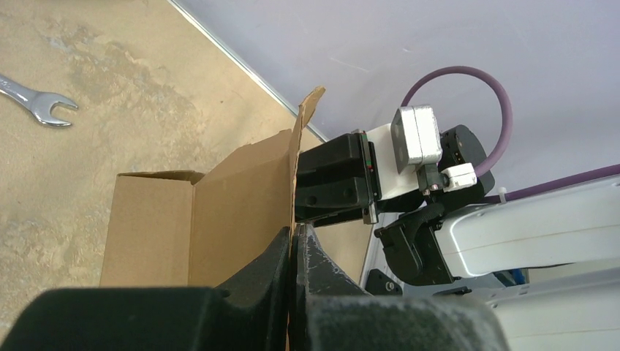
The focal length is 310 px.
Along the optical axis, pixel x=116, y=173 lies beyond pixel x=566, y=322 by 5.0 centimeters.
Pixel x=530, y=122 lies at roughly 44.1 centimeters from the camera.
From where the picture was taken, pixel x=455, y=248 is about 28.4 centimeters away.
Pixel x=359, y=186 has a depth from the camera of 24.0 centimeters.
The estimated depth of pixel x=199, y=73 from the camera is 39.8 centimeters.
